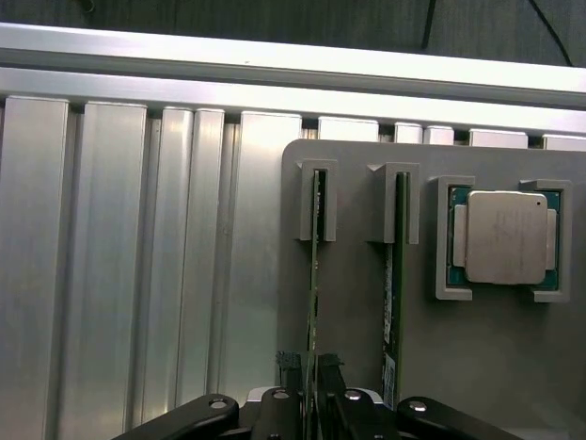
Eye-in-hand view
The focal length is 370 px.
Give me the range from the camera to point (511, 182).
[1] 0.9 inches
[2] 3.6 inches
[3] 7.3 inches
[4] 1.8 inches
3
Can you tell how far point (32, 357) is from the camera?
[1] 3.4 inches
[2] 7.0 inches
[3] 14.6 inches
2
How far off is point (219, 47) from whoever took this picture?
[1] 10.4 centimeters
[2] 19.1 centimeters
2
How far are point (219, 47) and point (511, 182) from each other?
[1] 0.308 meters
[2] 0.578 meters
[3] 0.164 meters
3
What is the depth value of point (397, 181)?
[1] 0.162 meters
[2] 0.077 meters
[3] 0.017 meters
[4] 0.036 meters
1
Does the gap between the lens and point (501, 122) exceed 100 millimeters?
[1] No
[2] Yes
2
